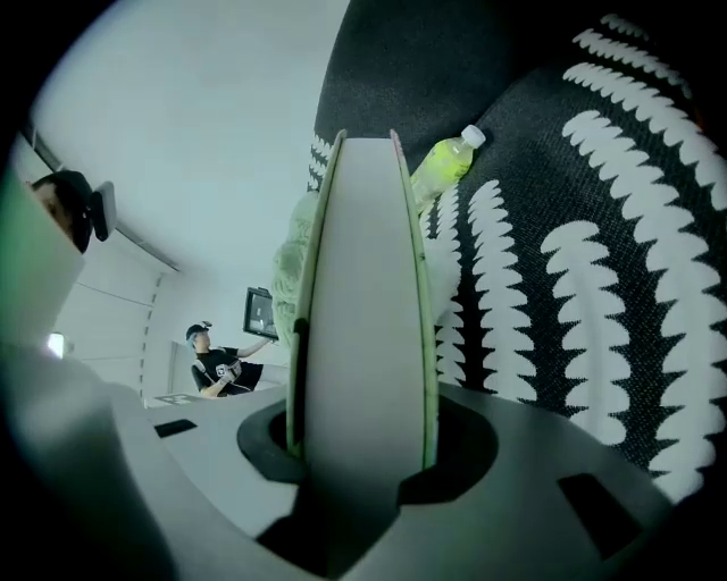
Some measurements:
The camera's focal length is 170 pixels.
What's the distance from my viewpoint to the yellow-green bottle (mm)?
In camera coordinates, the yellow-green bottle has a depth of 215 millimeters.
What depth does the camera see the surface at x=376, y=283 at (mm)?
The depth of the surface at x=376, y=283 is 64 millimeters.
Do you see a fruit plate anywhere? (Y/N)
N
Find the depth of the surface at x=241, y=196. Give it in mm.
The distance between the lens and the surface at x=241, y=196 is 613 millimeters.
